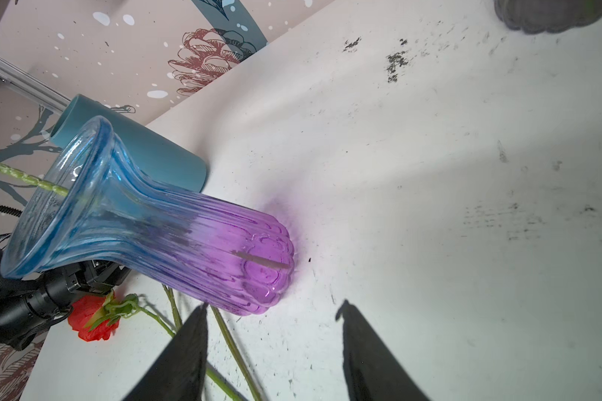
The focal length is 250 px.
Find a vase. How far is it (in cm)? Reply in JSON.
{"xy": [213, 248], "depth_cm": 20.8}
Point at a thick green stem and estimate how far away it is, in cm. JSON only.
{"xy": [230, 342], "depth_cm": 28.4}
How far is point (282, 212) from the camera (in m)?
0.33
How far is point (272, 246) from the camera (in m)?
0.25
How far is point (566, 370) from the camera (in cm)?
14.8
